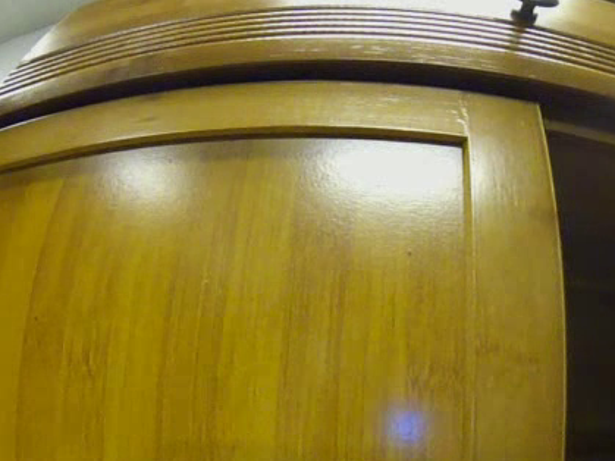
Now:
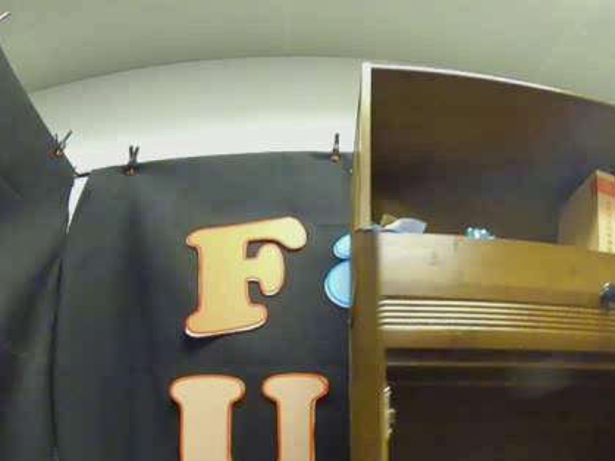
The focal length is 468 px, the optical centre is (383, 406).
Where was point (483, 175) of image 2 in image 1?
hidden
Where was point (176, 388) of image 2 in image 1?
hidden
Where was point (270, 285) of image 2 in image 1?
hidden
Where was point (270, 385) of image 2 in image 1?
hidden
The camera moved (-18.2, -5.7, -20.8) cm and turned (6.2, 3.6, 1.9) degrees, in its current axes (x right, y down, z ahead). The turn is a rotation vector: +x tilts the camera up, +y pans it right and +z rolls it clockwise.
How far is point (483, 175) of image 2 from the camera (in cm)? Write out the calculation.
Match in image 1: hidden, so can't triangulate
Depth by eye ~ 88.0 cm
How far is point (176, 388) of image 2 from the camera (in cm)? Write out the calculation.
Match in image 1: hidden, so can't triangulate
Depth by eye ~ 86.6 cm
